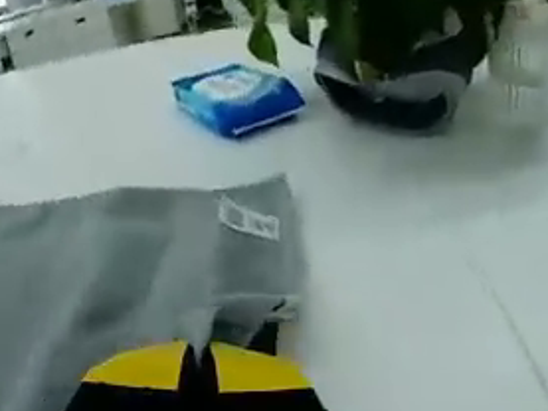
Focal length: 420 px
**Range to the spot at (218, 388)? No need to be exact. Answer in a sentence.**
The camera sees the spot at (218, 388) at a depth of 0.09 metres.

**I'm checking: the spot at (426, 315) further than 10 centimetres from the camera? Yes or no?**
yes

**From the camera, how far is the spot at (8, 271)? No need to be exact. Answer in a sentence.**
The spot at (8, 271) has a depth from the camera of 0.27 metres.

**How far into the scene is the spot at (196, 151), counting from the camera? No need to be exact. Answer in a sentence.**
The range from the camera to the spot at (196, 151) is 0.43 metres.

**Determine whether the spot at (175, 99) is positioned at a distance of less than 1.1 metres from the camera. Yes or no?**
yes

